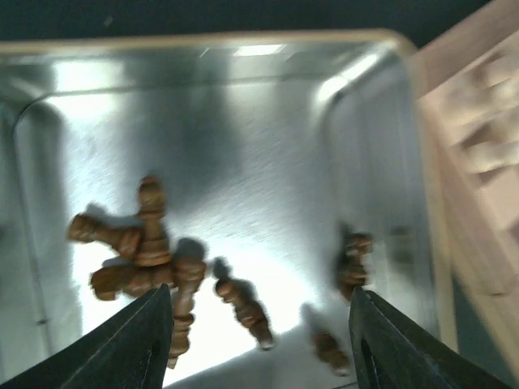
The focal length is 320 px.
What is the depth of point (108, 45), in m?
0.115
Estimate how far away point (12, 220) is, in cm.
14.6
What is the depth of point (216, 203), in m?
0.174
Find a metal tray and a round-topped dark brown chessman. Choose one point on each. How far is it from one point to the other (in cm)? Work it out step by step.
Metal tray: at (278, 138), depth ≈ 18.0 cm
Round-topped dark brown chessman: at (85, 228), depth ≈ 14.6 cm
Difference across the image ≈ 10.3 cm
Depth difference = 18.0 - 14.6 = 3.4 cm
Total distance = √(difference across the image² + depth difference²) = √(10.3² + 3.4²) = 10.8 cm
